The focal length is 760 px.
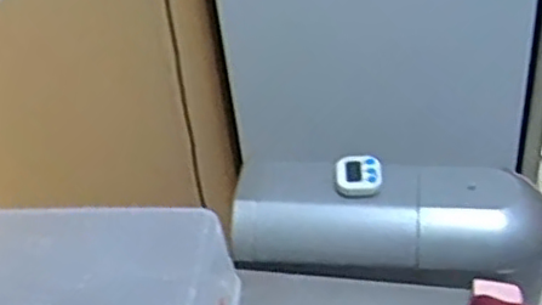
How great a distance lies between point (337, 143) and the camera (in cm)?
216.6

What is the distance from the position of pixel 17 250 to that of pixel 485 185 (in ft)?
1.929

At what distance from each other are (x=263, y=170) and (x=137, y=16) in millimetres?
373

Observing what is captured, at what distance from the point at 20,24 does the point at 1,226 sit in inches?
21.16

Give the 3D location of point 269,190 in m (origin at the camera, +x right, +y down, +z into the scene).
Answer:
(0.000, 0.055, 1.108)

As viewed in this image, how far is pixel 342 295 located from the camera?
0.836 metres

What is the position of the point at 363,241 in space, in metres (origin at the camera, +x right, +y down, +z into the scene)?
(0.124, 0.119, 1.007)

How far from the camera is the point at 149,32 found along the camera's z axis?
51.54 inches

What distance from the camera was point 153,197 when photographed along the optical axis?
144.8 cm

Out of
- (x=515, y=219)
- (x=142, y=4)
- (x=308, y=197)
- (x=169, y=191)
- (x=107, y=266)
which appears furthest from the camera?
(x=169, y=191)

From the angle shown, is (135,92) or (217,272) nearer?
(217,272)

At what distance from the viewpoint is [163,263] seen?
775 mm

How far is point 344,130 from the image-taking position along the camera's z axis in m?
2.135

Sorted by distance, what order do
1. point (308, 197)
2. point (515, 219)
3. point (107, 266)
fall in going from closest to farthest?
point (107, 266) → point (515, 219) → point (308, 197)

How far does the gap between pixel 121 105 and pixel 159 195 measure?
0.192 meters

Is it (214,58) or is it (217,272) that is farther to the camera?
(214,58)

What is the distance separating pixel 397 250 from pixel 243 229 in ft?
0.684

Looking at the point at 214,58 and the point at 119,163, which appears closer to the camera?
the point at 119,163

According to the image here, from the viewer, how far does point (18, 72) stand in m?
1.265

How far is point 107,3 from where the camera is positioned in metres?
1.262

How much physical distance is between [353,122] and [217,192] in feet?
2.301

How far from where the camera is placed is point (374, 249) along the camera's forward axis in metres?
1.004

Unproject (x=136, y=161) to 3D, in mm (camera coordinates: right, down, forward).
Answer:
(-240, 16, 1408)
